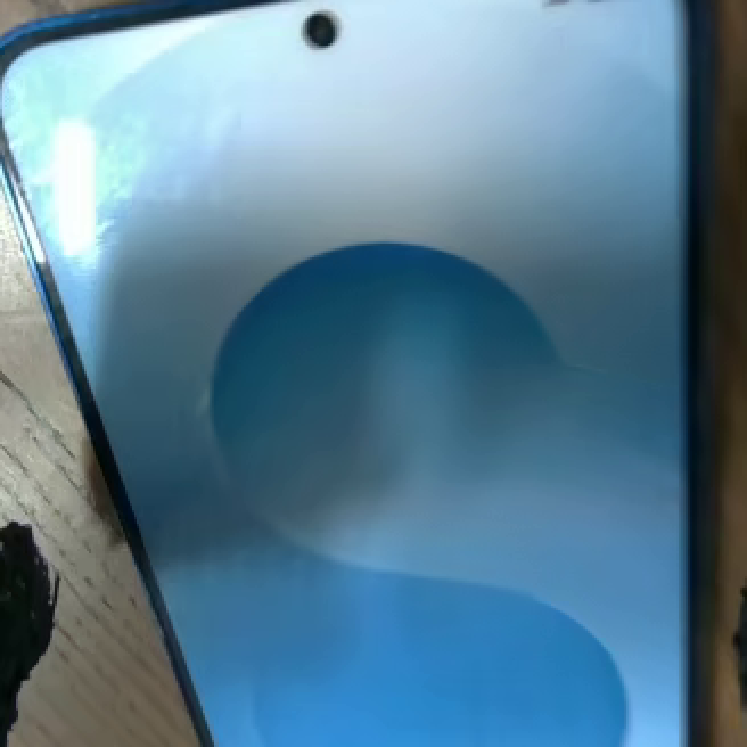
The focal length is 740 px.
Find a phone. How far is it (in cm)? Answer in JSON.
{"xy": [354, 178], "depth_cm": 8.5}
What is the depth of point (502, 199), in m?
0.086
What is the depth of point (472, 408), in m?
0.095
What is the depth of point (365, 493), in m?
0.100
